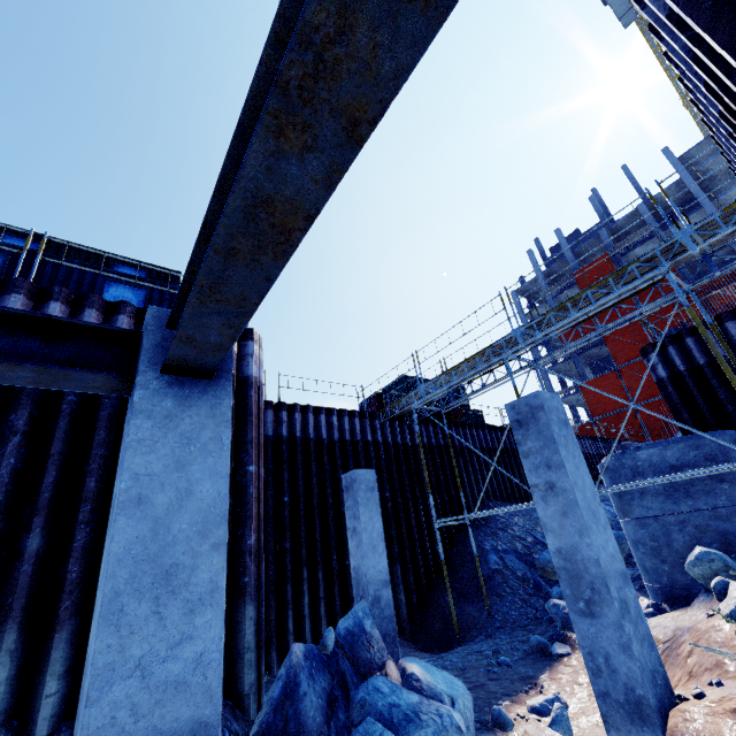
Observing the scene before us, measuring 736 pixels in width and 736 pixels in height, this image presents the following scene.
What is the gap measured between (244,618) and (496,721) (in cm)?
421

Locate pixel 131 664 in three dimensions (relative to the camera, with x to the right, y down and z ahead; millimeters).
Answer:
(-1162, 1456, 1810)

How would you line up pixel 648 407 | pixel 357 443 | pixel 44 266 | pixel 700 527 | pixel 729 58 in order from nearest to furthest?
1. pixel 729 58
2. pixel 700 527
3. pixel 44 266
4. pixel 357 443
5. pixel 648 407

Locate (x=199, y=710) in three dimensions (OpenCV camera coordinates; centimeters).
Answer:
(-86, 174, 188)

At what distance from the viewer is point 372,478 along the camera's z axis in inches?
359

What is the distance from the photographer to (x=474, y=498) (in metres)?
16.3

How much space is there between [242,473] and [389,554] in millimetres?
7841

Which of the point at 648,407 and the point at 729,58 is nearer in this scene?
the point at 729,58

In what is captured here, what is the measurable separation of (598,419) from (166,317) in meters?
42.7

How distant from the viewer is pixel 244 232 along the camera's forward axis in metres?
1.52

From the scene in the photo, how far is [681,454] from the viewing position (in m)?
8.70

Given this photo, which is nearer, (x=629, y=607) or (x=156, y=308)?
(x=156, y=308)

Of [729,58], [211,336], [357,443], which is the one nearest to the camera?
[211,336]

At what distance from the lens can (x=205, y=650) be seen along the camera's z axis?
78.4 inches

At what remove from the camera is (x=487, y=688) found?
7.03 meters

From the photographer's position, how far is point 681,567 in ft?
27.2

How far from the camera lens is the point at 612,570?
4.51 metres

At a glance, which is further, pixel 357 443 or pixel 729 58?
pixel 357 443

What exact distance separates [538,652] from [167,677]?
9.18m

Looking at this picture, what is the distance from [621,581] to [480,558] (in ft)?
33.9

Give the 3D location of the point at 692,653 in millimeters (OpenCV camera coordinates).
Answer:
(4469, 3931, 5062)

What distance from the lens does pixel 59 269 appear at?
9125 millimetres

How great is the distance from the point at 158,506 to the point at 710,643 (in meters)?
6.99
